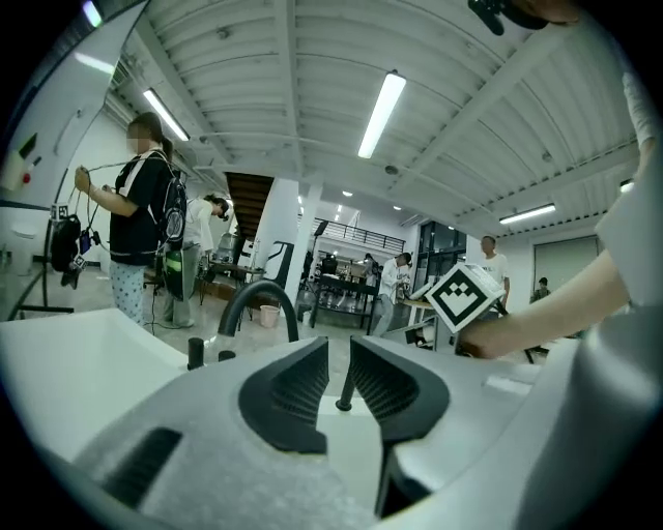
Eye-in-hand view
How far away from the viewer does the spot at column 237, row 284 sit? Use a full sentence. The distance from the camera to the spot at column 237, row 284 is 2.72 meters.
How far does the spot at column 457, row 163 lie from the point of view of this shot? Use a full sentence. The camera is separated from the spot at column 457, row 163 by 1.80 meters.
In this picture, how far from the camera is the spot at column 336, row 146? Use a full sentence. The spot at column 336, row 146 lies at roughly 2.07 meters from the camera.
